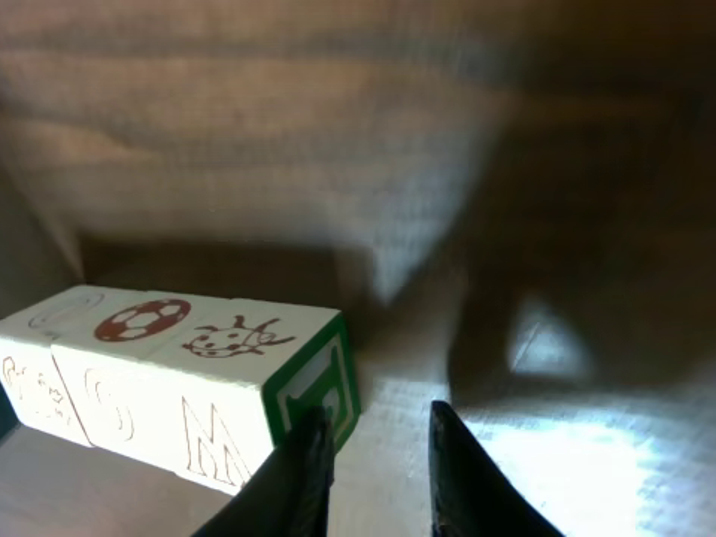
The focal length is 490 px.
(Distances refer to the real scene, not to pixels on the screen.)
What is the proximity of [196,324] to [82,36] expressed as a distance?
0.228 ft

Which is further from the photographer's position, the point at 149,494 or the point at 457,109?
the point at 149,494

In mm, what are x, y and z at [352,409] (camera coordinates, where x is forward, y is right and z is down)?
(108, -1, 31)

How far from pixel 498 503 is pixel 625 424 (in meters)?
0.038

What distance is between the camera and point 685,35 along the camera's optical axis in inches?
2.38

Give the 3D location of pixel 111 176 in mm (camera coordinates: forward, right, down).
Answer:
(122, -62, -23)

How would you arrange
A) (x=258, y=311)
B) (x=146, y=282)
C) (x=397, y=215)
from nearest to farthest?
(x=397, y=215), (x=258, y=311), (x=146, y=282)

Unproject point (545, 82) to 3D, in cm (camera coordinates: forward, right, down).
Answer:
(7.0, 2.8, -2.7)

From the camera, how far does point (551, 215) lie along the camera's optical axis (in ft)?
0.251

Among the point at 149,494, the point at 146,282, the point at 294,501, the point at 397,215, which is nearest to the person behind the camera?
the point at 294,501

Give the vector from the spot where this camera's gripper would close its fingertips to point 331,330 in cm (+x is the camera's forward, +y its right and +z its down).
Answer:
(0.6, -0.7, -2.2)

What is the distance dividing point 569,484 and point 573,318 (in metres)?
0.037

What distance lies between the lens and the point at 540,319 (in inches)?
3.30

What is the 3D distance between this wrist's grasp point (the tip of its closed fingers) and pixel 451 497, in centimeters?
2.6

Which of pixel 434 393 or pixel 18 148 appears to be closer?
pixel 434 393

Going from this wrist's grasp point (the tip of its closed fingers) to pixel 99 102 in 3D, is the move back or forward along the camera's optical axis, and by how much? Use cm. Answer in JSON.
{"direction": "forward", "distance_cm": 2.0}

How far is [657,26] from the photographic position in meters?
0.061

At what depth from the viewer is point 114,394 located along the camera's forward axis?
105mm

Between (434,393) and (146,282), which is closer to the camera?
(434,393)

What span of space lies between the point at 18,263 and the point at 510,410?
0.159m

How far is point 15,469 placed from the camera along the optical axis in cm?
23.6

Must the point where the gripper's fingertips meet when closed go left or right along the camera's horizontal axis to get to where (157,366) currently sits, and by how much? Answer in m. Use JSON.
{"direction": "left", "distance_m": 0.041}

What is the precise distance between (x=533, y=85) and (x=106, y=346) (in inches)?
3.86

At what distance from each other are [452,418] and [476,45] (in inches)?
2.43

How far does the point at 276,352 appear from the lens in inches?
3.63

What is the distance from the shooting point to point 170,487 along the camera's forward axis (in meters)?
0.169

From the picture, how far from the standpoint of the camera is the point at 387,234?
0.092 metres
